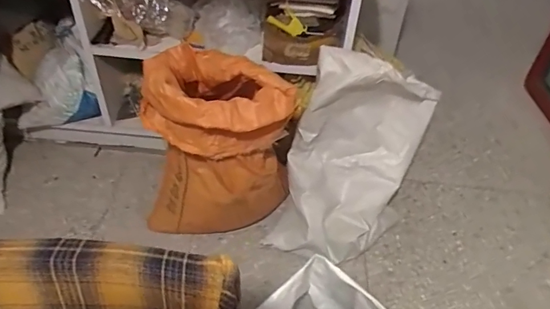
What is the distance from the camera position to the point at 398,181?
4.530 ft

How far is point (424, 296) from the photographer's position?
129.8 centimetres

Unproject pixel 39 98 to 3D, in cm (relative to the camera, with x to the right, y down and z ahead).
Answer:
(-77.9, -18.5, 141.1)

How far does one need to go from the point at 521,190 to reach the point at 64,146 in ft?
5.736

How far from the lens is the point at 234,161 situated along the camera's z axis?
1149mm

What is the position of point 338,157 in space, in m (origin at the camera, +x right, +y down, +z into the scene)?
(0.206, 0.008, 1.398)

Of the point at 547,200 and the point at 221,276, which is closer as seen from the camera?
the point at 221,276

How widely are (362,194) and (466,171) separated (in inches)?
23.13

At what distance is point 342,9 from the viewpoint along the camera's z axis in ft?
4.258

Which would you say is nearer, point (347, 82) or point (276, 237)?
point (347, 82)

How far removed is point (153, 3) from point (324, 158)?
69.2 cm

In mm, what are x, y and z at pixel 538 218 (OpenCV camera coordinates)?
(952, 230, 1542)

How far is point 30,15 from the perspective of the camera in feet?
4.585

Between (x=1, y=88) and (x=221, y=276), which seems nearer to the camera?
(x=221, y=276)

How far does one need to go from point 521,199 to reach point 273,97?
1.129m

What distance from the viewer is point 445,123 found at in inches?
76.37

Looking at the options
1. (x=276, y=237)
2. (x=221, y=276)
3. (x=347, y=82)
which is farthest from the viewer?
(x=276, y=237)

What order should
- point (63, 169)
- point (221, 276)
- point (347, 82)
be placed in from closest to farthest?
point (221, 276)
point (347, 82)
point (63, 169)

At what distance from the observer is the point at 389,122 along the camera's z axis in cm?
136.6

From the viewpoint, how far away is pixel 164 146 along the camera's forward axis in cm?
159.3

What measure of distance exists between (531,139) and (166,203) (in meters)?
1.481

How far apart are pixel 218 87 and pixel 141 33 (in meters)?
0.300

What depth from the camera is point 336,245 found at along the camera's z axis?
127.9 centimetres
